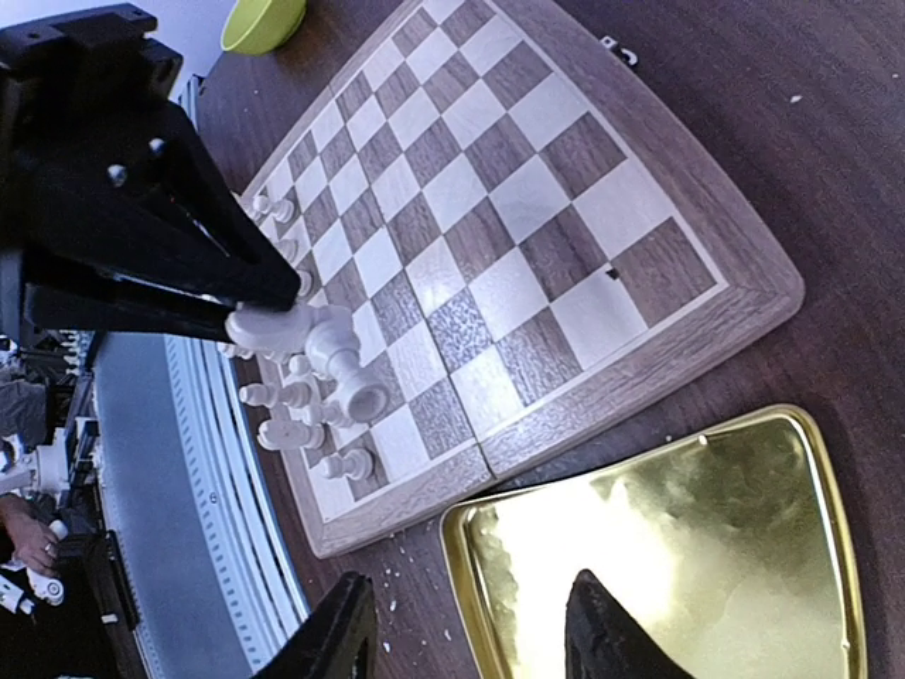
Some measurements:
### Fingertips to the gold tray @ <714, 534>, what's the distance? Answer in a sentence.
The gold tray @ <714, 534> sits 12.5 cm from the gripper's fingertips.

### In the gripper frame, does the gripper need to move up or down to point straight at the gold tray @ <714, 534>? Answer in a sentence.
In gripper coordinates, the vertical direction toward the gold tray @ <714, 534> is down.

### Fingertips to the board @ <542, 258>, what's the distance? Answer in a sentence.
The board @ <542, 258> sits 13.7 cm from the gripper's fingertips.

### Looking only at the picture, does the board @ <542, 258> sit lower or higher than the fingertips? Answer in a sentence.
The board @ <542, 258> is higher in the picture.

